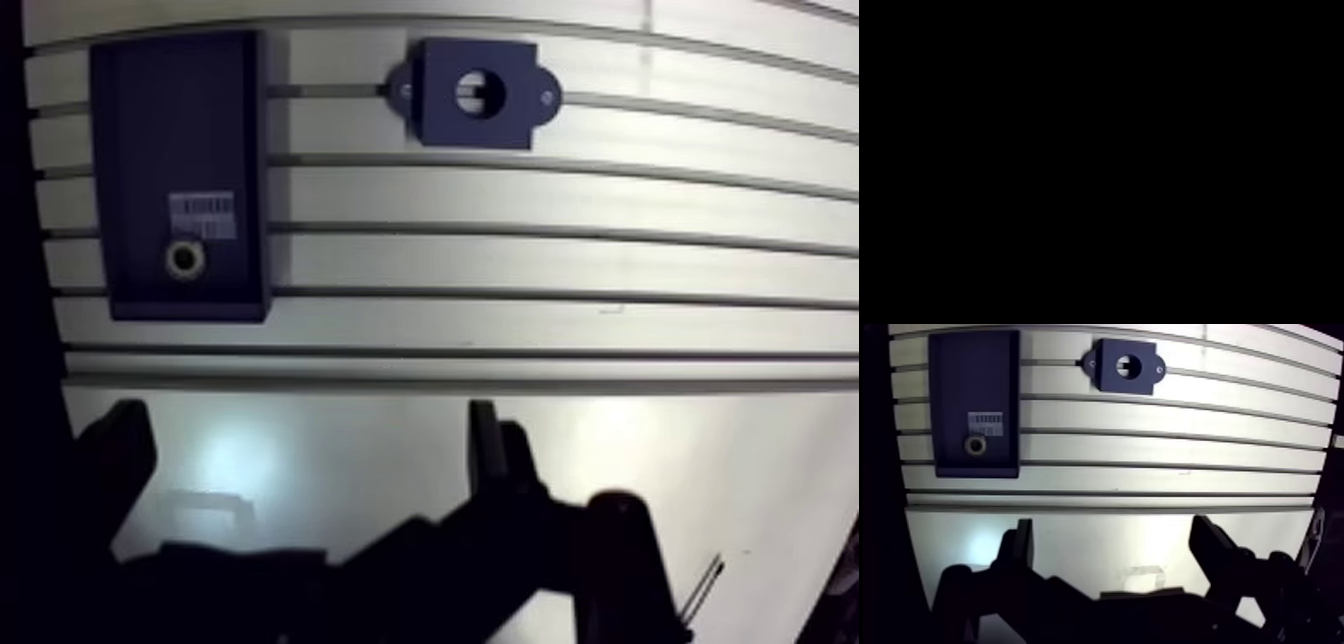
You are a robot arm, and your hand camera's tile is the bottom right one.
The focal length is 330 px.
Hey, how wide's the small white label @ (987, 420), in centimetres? Approximately 3.5 cm.
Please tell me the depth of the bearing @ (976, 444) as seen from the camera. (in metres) 0.468 m, roughly.
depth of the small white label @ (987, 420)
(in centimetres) About 45.6 cm from the camera.
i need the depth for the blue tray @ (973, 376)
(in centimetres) I'd say 42.9 cm.
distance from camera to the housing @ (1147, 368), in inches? Somewhere near 16.2 in.
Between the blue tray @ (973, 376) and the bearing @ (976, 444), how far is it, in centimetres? About 10.0 cm.
